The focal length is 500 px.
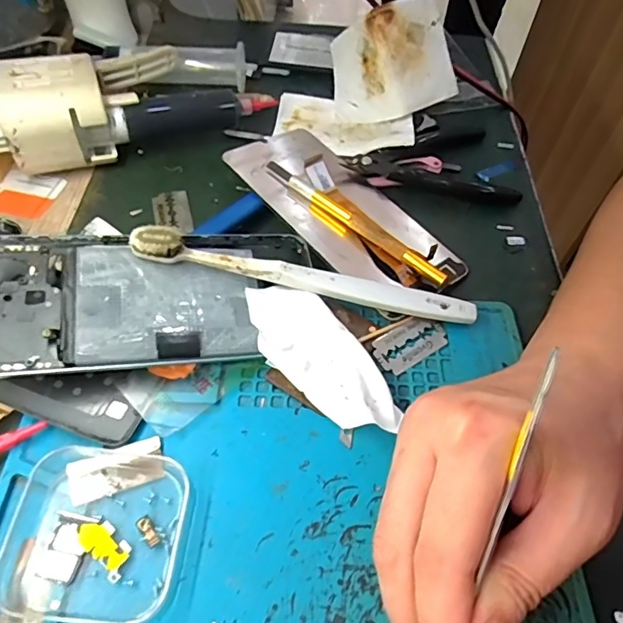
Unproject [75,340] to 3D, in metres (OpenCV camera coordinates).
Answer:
(-0.108, 0.014, 0.233)

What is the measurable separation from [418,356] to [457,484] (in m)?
0.109

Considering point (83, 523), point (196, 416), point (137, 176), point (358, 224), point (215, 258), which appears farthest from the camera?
point (137, 176)

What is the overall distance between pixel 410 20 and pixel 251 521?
34.4cm

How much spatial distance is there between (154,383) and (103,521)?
64mm

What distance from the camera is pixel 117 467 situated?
0.222 metres

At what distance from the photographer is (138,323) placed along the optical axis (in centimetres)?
24.5

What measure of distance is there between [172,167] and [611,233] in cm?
27.6

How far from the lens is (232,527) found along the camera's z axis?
0.214 meters

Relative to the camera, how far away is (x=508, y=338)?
0.274m

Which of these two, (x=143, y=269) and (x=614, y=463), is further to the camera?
(x=143, y=269)

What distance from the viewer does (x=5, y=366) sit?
22.6 cm

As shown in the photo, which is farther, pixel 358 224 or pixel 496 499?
pixel 358 224

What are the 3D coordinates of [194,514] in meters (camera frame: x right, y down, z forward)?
(-0.050, 0.088, 0.216)

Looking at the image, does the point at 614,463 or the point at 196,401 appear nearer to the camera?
the point at 614,463

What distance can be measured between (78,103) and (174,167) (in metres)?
0.069

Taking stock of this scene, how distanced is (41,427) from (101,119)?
0.191 meters

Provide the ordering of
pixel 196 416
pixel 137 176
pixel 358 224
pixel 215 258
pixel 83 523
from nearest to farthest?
pixel 83 523 → pixel 196 416 → pixel 215 258 → pixel 358 224 → pixel 137 176

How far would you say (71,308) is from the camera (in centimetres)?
24.1

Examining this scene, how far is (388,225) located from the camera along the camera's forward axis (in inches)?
12.53

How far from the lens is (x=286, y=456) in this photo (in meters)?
0.233

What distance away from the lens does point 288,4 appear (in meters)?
2.118

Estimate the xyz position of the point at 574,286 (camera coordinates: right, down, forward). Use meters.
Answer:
(0.134, -0.013, 0.254)
